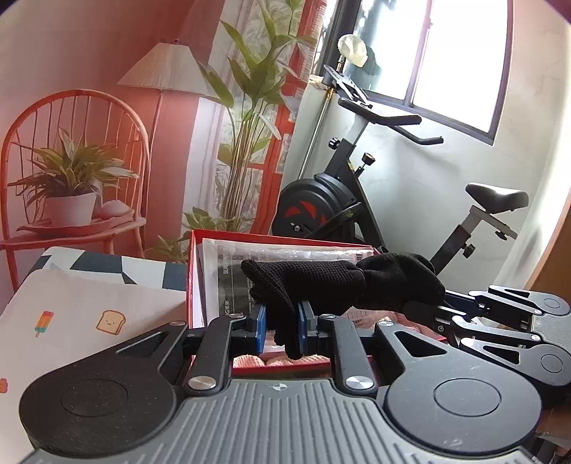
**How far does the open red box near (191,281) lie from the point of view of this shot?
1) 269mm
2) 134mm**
1)

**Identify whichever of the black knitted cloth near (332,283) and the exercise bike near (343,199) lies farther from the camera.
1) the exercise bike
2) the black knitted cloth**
1)

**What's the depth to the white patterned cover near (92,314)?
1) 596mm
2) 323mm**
2)

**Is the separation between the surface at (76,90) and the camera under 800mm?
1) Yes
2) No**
1)

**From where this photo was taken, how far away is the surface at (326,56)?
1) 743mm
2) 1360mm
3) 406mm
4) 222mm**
2)

